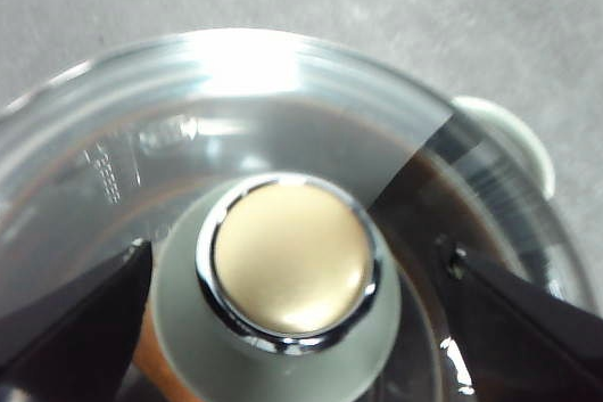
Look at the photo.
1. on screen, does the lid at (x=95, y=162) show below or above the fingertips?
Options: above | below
above
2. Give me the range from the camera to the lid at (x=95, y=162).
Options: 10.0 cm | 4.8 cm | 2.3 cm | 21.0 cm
21.0 cm
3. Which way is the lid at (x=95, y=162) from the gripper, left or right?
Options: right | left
left
